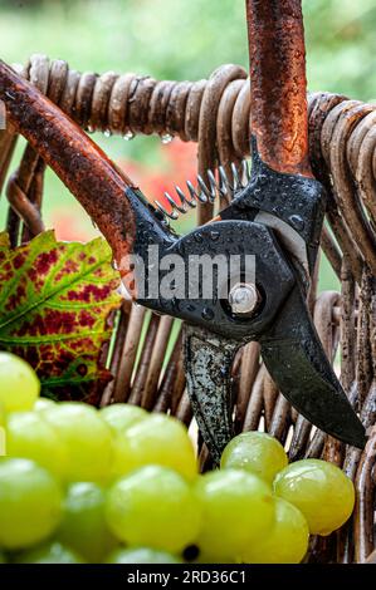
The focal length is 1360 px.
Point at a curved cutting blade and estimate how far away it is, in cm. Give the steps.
Position in the image: (308, 373)
Endpoints: (278, 315), (359, 447)
Apparent span = √((359 - 278)² + (447 - 315)²) = 155 px
Actual span ≈ 4.3 cm
Distance from the camera = focal length × actual span / apparent span = 1360 × 4.3 / 155 = 37.7 cm
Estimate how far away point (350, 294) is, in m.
0.420
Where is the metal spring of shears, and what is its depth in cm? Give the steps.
Position in the image: (206, 190)
Endpoints: (159, 210), (249, 171)
Apparent span = √((249 - 159)² + (210 - 171)²) = 98 px
Actual span ≈ 3.0 cm
Distance from the camera = focal length × actual span / apparent span = 1360 × 3.0 / 98 = 41.6 cm
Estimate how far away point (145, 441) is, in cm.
30.2
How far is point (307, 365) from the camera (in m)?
0.371
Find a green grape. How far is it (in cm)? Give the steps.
Position in the image: (154, 510)
Endpoints: (108, 493), (199, 525)
Apparent span = √((199 - 108)² + (525 - 493)²) = 96 px
Actual span ≈ 2.0 cm
Distance from the camera = focal length × actual span / apparent span = 1360 × 2.0 / 96 = 28.3 cm
